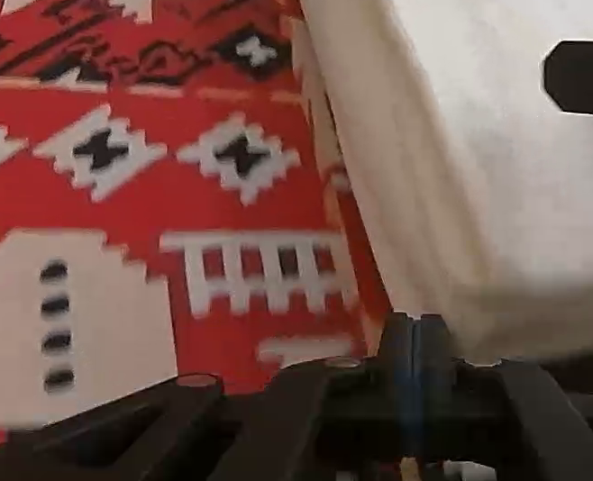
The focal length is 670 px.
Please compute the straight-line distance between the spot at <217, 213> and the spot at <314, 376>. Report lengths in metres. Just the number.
0.102
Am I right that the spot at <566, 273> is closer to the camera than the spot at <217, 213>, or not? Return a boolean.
true
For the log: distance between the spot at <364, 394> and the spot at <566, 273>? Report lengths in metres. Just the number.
0.087
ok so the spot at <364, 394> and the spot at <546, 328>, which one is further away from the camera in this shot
spot at <546, 328>
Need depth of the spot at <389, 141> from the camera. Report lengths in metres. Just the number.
0.179
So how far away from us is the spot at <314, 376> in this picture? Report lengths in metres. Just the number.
0.100
